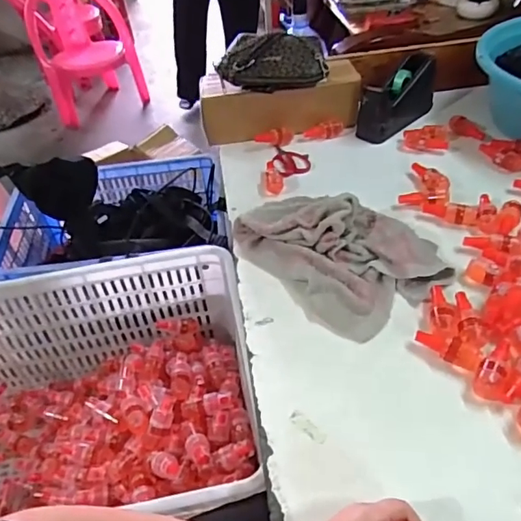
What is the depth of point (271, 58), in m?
0.87
